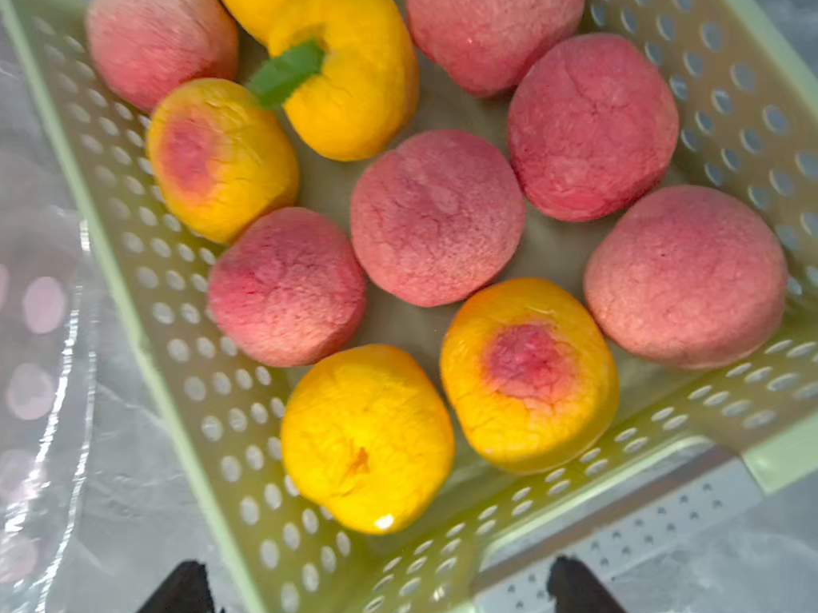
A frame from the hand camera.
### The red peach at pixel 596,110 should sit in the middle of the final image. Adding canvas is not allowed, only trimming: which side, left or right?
Left.

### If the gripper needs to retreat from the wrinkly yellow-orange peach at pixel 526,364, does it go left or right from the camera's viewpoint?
Left.

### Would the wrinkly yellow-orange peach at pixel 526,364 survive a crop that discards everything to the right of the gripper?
No.

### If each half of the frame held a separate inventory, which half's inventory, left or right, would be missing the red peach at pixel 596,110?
Left.

